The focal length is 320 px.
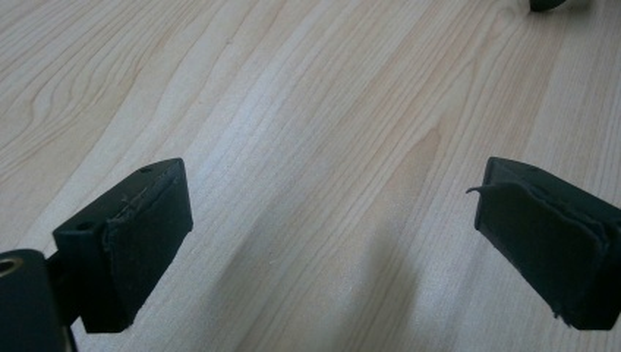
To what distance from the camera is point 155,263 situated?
0.246 feet

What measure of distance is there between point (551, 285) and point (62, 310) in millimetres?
95

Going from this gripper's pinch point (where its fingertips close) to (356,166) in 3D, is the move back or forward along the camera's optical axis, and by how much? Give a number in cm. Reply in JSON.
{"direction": "forward", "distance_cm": 2.6}

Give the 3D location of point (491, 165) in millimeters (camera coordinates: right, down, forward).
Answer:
(50, -3, 87)

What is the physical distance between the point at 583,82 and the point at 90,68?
25.1 cm

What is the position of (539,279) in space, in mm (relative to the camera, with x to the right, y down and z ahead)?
(51, 23, 70)

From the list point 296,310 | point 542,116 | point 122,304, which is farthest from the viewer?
point 542,116

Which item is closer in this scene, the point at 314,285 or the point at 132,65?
the point at 314,285

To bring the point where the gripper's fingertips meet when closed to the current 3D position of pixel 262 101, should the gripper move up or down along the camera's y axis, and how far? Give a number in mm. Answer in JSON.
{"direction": "up", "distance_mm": 37}

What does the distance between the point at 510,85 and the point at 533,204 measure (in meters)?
0.12

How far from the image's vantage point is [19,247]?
11.6 centimetres

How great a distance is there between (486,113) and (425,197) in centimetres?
5.8

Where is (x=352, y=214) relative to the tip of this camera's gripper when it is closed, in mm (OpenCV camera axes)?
(7, 14, 16)

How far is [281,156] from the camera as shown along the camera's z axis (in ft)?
0.45

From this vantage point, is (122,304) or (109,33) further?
(109,33)

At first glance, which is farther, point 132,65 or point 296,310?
point 132,65

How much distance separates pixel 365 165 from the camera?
138mm

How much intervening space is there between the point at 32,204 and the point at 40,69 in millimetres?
72

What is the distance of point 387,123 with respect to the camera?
0.15 m

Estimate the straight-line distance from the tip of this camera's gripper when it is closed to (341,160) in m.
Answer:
0.03

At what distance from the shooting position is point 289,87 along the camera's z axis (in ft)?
0.51

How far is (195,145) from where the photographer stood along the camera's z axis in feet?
0.45

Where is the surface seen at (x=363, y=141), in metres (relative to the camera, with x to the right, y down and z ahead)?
(0.024, -0.016, 0.143)

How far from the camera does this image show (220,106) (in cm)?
14.7

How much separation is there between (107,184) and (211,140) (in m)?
0.04

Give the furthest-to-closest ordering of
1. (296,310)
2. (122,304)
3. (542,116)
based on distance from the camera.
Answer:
(542,116) → (296,310) → (122,304)

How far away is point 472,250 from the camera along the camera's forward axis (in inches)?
4.88
